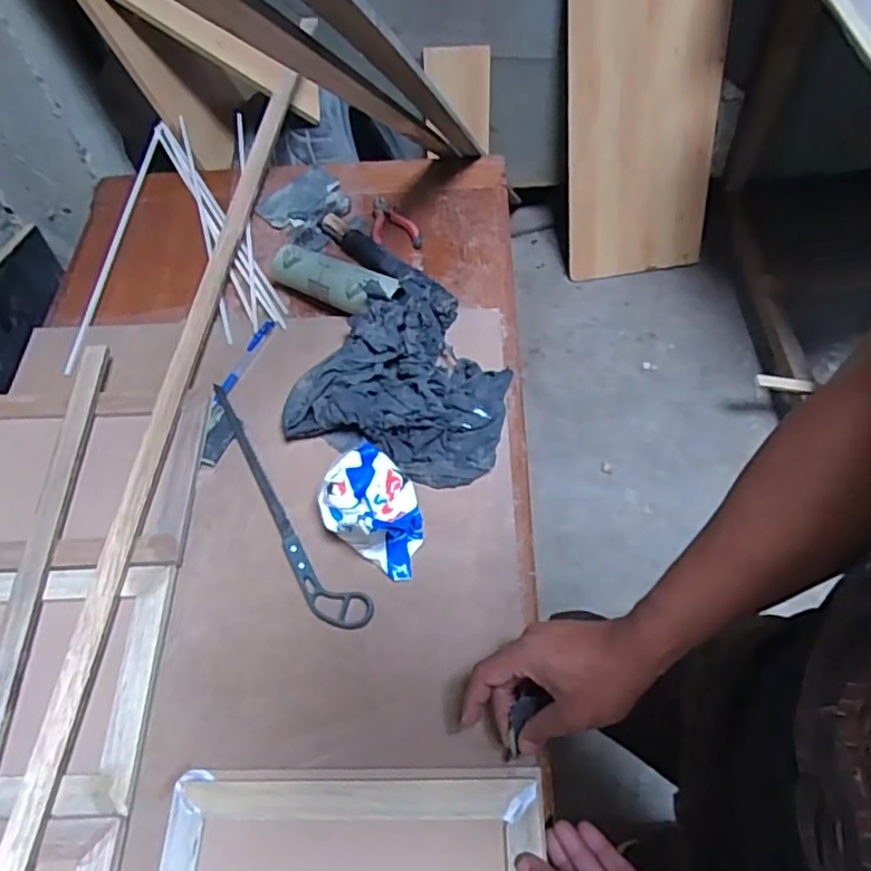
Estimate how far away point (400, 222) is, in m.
0.88
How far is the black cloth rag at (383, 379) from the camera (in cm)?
72.3
